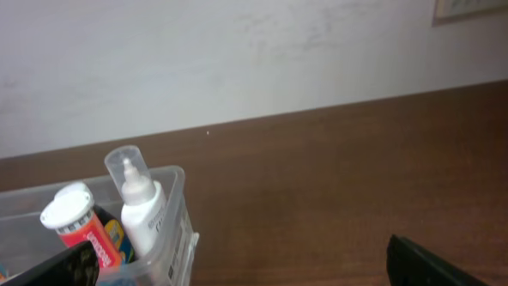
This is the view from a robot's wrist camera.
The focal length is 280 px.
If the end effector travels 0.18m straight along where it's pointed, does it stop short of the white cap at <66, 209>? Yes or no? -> No
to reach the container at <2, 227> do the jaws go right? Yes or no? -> No
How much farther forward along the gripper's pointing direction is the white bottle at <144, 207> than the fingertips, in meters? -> 0.128m
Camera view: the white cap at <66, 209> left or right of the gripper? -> Left
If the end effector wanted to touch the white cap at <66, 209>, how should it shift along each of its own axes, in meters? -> 0.117m left, 0.046m down, 0.089m forward
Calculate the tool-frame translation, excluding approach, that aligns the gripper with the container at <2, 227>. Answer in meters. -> 0.286m left, 0.155m down
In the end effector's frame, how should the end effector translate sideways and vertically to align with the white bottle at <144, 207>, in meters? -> 0.076m left, 0.072m down
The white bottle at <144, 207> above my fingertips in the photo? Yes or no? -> Yes
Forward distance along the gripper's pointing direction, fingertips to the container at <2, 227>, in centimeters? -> 20.1cm
